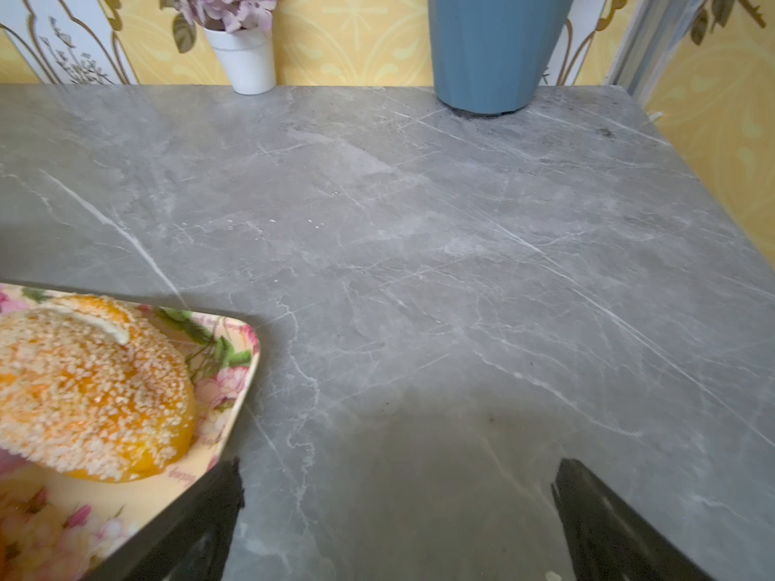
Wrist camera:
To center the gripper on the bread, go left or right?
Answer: Hmm, left.
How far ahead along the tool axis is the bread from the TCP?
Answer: Approx. 4.0 cm.
